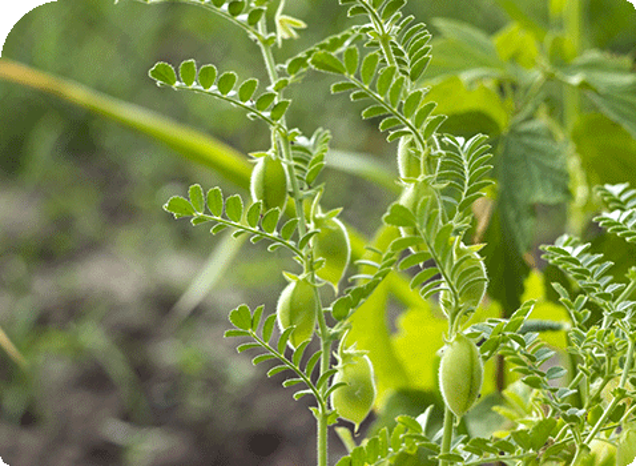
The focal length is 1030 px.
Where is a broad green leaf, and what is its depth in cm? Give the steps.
Location: (530, 177)
Edge pixels: (519, 252), (538, 120)
Size in the image = sqrt((538 - 519)^2 + (252 - 120)^2) = 133 px
Actual size ≈ 5.5 cm
Distance from the camera = focal length * actual size / size in the image = 1030 * 5.5 / 133 = 42.6 cm
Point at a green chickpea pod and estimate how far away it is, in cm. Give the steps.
Location: (461, 374)
Edge pixels: (459, 417), (462, 333)
Size in the image = sqrt((462 - 459)^2 + (417 - 333)^2) = 84 px
Actual size ≈ 2.3 cm
Distance from the camera = focal length * actual size / size in the image = 1030 * 2.3 / 84 = 28.2 cm
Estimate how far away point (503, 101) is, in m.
0.50
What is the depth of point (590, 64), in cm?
48.6
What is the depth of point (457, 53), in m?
0.50
